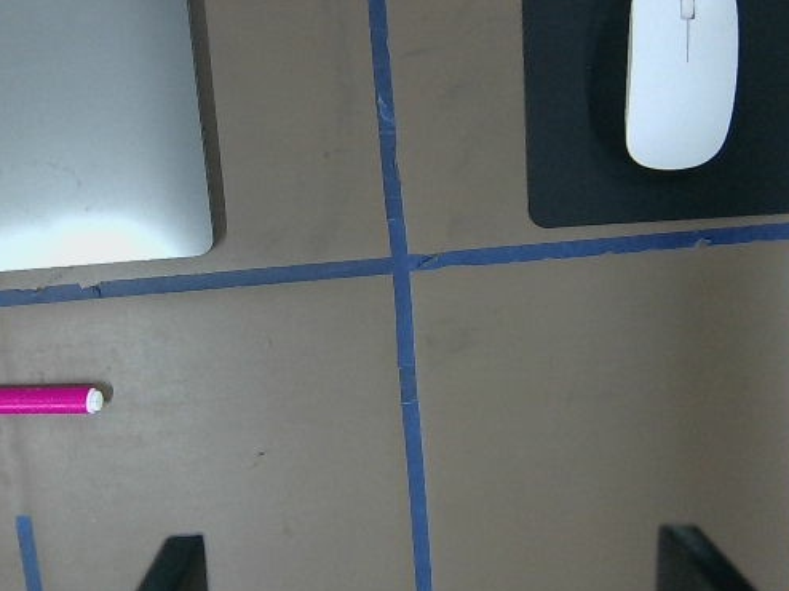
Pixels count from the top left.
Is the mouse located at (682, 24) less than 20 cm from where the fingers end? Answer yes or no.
No.
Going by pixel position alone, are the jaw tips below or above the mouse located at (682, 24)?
Below.
